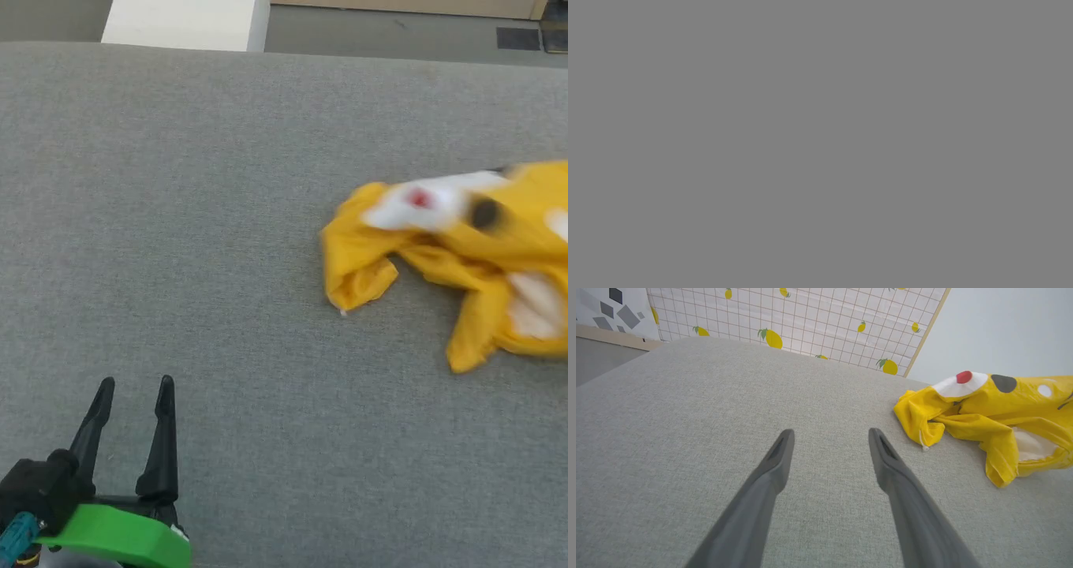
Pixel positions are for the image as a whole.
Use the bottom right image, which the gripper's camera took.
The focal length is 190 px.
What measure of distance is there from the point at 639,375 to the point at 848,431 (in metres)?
0.31

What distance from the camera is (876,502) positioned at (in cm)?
18.0

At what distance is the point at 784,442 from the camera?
94 millimetres

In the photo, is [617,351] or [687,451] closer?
[687,451]

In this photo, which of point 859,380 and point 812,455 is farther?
point 859,380

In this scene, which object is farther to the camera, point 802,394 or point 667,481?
point 802,394

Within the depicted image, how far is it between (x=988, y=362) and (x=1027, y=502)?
37.84 inches

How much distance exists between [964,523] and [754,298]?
0.96 metres

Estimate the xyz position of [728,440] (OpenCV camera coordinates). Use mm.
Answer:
(-99, 20, 198)

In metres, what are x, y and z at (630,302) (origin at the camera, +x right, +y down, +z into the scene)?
(-0.869, -0.527, 0.795)

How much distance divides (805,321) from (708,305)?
423 mm

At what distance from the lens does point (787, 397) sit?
0.27m

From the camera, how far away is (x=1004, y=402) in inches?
9.47

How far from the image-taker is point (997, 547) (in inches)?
6.80

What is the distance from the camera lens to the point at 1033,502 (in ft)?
0.72

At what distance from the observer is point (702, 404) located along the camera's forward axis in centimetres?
23.0

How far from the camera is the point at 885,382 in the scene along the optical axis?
390 mm
